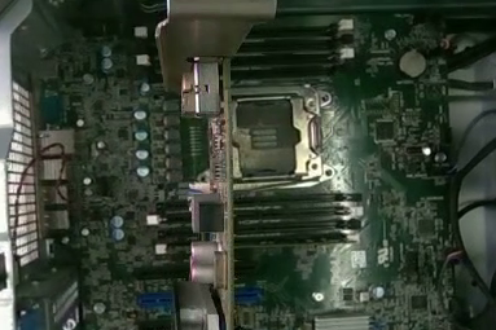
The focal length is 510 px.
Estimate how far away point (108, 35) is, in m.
0.373
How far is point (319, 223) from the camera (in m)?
0.382
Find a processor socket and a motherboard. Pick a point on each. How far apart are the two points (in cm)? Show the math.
Processor socket: pixel (275, 122), depth: about 37.9 cm
Motherboard: pixel (341, 111), depth: about 38.2 cm
Gap in the image plane: about 5.1 cm
Depth gap = 38.2 - 37.9 = 0.3 cm
Total distance = sqrt(gap in the image plane^2 + depth gap^2) = sqrt(5.1^2 + 0.3^2) = 5.1 cm
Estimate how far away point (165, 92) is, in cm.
37.7
